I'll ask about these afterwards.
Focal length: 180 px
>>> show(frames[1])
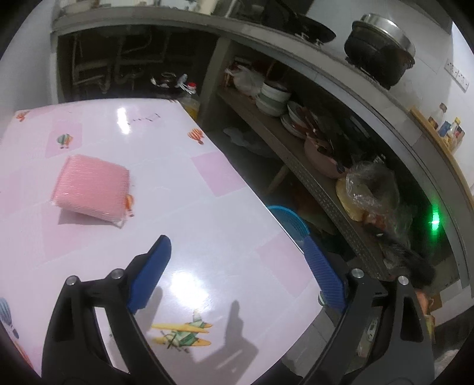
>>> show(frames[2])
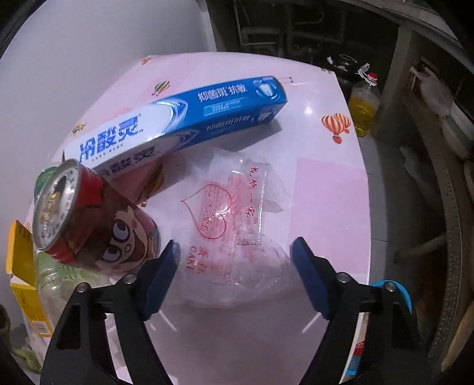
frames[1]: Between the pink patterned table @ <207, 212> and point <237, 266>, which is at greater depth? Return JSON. {"value": "pink patterned table @ <207, 212>"}
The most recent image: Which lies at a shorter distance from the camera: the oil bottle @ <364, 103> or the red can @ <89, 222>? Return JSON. {"value": "red can"}
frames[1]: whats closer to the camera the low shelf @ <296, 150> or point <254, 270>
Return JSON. {"value": "point <254, 270>"}
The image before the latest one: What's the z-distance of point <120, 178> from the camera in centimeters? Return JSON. {"value_cm": 21.4}
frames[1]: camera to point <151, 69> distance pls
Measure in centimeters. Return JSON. {"value_cm": 104.0}
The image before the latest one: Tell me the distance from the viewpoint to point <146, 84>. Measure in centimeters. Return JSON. {"value_cm": 102.1}
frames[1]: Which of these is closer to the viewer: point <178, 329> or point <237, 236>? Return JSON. {"value": "point <178, 329>"}
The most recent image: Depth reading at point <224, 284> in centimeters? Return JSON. {"value_cm": 12.2}
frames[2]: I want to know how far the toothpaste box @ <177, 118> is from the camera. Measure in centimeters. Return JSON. {"value_cm": 12.2}
